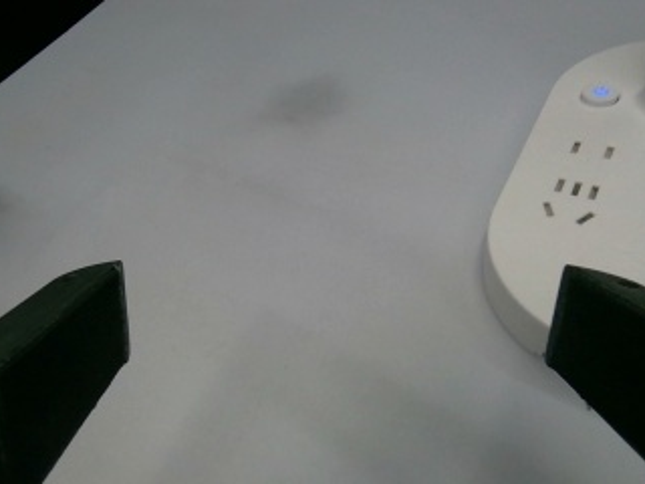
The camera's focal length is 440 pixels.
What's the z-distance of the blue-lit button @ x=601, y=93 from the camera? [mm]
It's 216 mm away.
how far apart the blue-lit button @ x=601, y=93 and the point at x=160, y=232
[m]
It comes to 0.25 m.
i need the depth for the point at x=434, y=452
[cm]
The depth is 17 cm.
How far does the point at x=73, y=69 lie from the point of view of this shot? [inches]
Roughly 18 in.
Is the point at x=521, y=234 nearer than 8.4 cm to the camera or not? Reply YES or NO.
NO
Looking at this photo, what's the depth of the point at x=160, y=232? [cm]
Looks like 28 cm.
